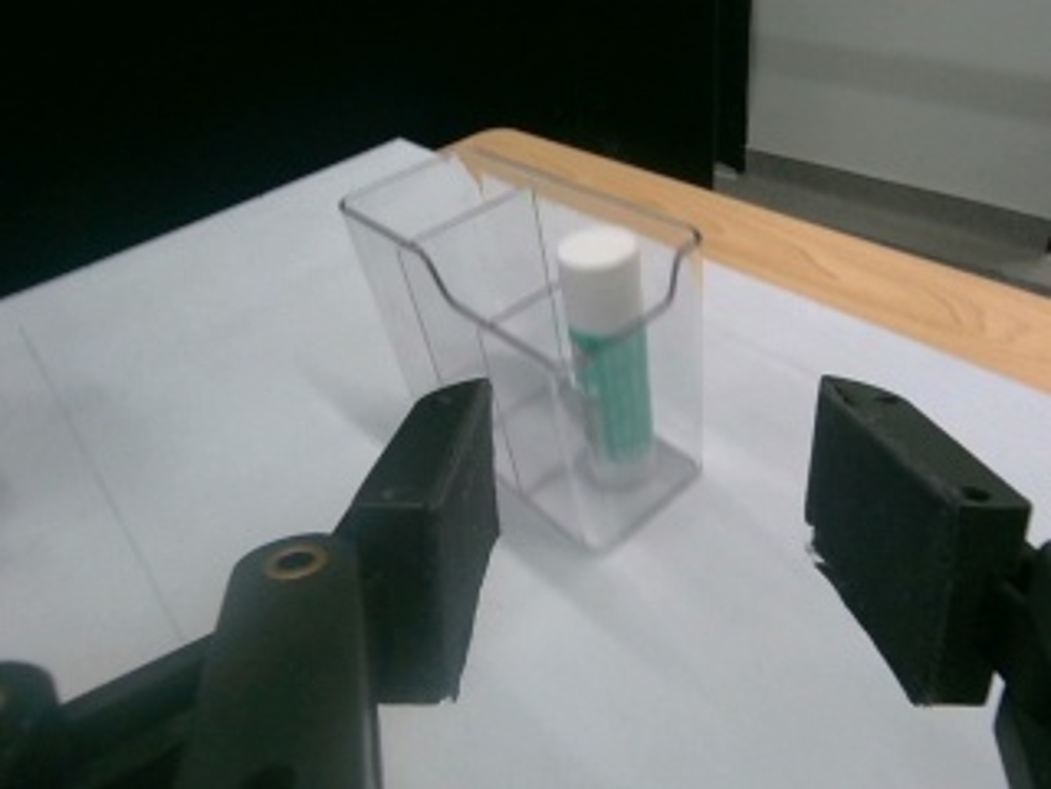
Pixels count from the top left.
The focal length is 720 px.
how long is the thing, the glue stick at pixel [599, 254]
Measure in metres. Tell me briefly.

Best guess, 0.083 metres.

